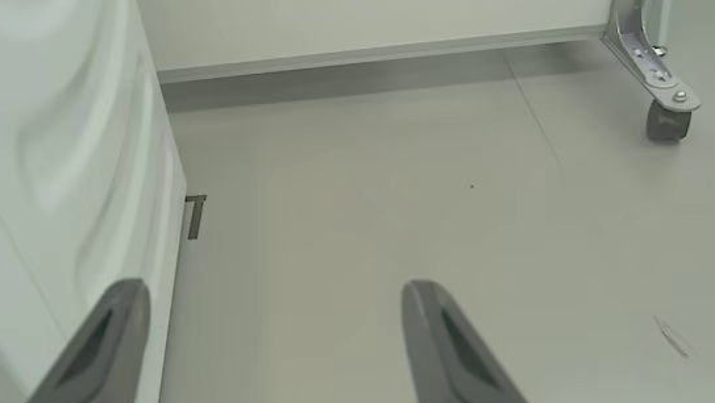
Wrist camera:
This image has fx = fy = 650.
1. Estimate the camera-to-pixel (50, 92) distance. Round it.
Around 0.40m.
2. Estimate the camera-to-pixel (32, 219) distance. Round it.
Around 0.34m.
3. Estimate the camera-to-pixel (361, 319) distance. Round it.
Around 0.65m.
